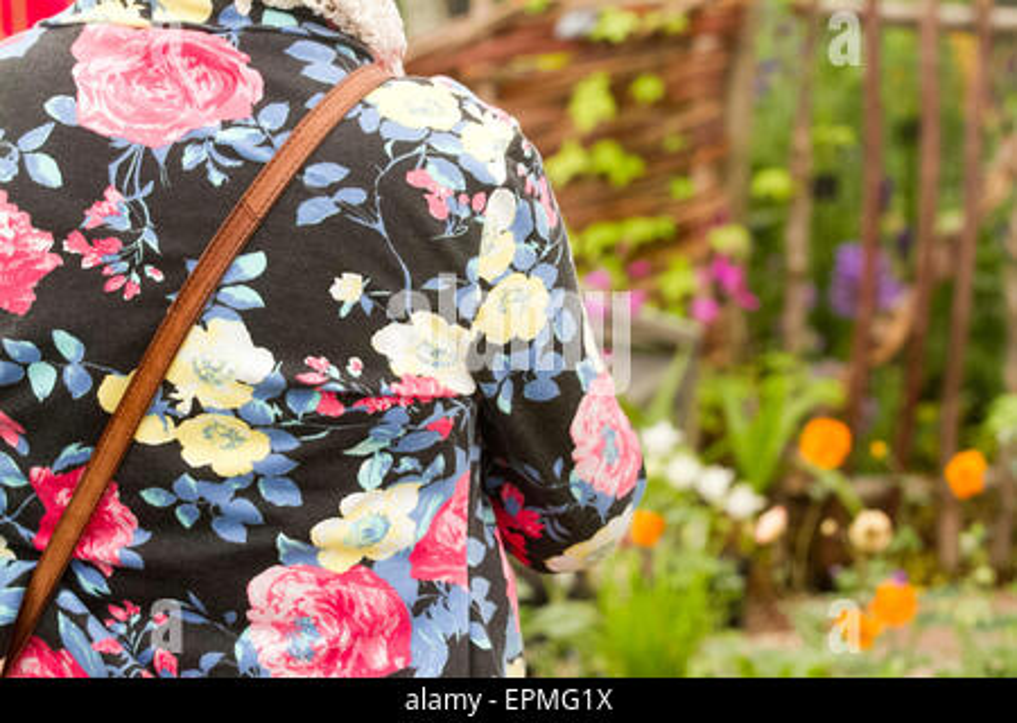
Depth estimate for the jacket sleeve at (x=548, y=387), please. About 1198 millimetres
